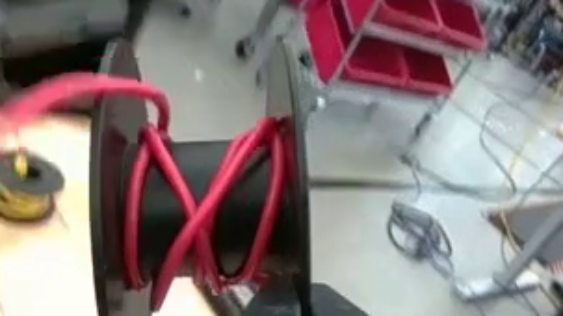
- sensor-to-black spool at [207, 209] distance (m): 0.11
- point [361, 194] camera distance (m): 2.82
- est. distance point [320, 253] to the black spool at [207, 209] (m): 2.15
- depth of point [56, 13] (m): 0.14
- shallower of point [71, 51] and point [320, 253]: point [71, 51]
